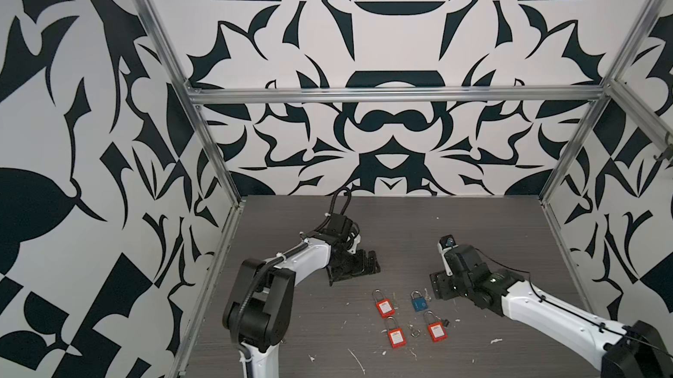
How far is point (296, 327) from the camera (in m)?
0.915
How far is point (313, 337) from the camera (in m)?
0.901
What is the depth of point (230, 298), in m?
0.537
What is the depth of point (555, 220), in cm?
124.0
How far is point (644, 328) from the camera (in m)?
0.454
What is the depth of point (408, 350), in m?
0.878
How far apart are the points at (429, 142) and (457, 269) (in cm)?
57.5
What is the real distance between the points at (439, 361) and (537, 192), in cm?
80.7
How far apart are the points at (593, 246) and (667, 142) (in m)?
0.393
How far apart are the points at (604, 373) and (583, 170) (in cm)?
83.8
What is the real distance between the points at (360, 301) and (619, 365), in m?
0.651
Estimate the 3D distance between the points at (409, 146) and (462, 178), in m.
0.257
